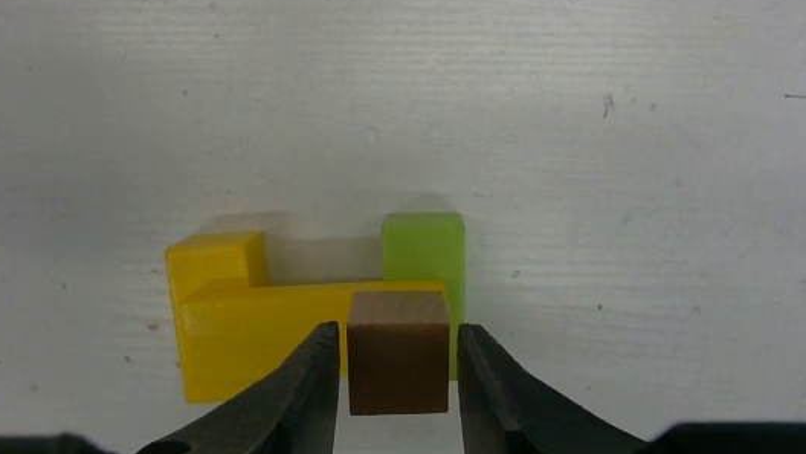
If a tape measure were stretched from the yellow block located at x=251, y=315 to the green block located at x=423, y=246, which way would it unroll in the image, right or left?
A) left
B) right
B
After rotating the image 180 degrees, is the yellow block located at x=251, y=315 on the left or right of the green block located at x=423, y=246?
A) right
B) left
A
